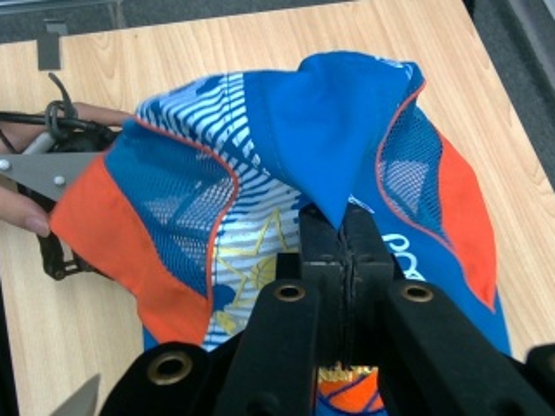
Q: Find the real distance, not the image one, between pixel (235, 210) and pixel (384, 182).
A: About 5.5 centimeters.
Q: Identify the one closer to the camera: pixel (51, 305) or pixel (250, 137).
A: Pixel (250, 137).
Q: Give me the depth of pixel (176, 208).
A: About 13.5 centimeters.
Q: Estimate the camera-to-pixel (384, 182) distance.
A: About 13.5 centimeters.
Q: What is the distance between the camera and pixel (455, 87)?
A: About 47.0 centimeters.
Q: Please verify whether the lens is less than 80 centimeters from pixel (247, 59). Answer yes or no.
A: Yes.
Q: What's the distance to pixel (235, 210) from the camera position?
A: About 12.3 centimeters.
